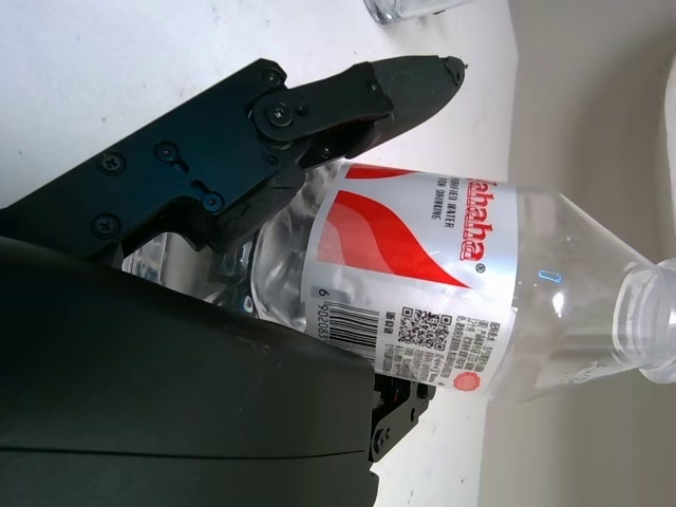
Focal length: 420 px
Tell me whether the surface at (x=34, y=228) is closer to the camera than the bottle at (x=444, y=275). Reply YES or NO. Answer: YES
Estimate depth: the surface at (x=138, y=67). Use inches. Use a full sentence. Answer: From the viewpoint of this photo, the surface at (x=138, y=67) is 6.4 inches away.
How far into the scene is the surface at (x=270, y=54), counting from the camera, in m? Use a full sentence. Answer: The distance between the lens and the surface at (x=270, y=54) is 0.221 meters.
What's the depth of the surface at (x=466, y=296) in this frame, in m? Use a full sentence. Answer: The surface at (x=466, y=296) lies at roughly 0.090 meters from the camera.
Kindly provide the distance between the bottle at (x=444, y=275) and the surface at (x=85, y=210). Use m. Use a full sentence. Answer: Going straight from the bottle at (x=444, y=275) to the surface at (x=85, y=210) covers 0.069 meters.
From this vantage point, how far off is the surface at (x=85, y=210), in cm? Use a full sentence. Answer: Along the camera's viewing axis, the surface at (x=85, y=210) is 6.6 centimeters out.
